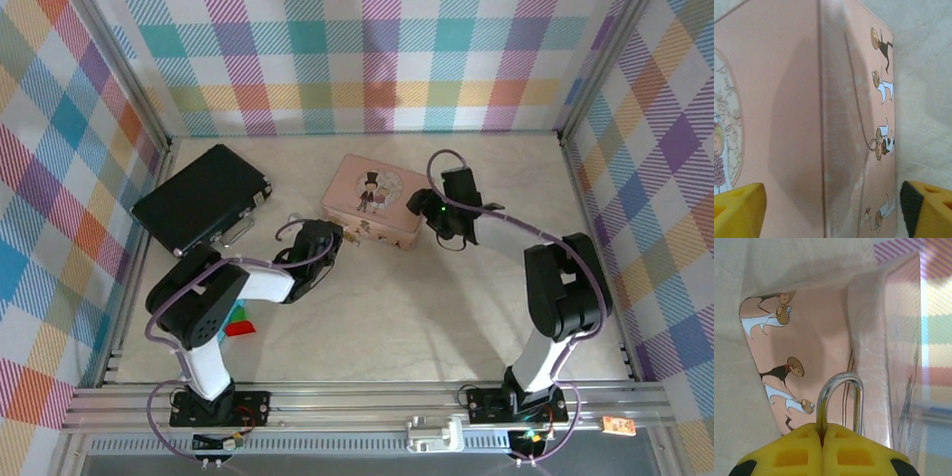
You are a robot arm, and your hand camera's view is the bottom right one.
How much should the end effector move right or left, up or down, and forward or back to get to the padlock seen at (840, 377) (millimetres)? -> right: 8 mm; up: 27 mm; forward: 6 mm
